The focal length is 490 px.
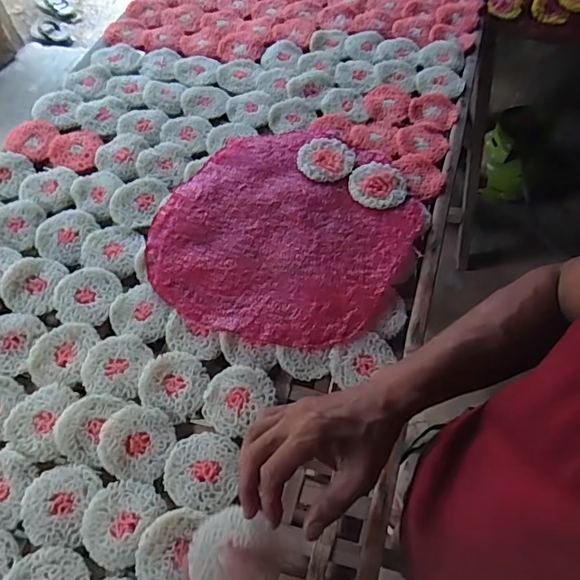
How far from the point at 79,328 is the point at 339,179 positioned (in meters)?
0.381

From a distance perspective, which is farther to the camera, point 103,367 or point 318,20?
point 318,20

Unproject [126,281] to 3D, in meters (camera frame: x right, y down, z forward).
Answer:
(-0.201, -0.011, 0.603)

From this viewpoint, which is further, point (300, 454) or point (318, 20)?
point (318, 20)

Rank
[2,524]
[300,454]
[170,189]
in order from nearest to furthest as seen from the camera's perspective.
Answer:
[300,454], [2,524], [170,189]

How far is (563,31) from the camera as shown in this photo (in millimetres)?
948

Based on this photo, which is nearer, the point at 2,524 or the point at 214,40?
the point at 2,524

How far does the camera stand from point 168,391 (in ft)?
1.736

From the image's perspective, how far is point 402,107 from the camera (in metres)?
0.741

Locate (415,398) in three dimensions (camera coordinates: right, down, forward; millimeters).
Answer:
(103, 90, 404)

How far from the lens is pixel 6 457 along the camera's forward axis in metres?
0.495

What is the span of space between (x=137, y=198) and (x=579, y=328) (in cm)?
53.2

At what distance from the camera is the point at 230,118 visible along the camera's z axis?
0.733 meters

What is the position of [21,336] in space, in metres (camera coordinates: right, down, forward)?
(-0.309, 0.054, 0.564)

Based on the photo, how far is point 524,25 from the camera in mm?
964

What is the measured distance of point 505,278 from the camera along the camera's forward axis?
1592 mm

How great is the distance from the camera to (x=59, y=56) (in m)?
2.119

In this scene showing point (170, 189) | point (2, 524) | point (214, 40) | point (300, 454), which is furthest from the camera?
point (214, 40)

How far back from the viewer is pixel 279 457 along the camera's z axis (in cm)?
37.6

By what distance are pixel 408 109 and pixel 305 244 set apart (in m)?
0.296

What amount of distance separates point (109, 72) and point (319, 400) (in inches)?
25.54

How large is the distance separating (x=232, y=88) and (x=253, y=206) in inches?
9.56

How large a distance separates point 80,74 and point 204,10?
0.825 feet
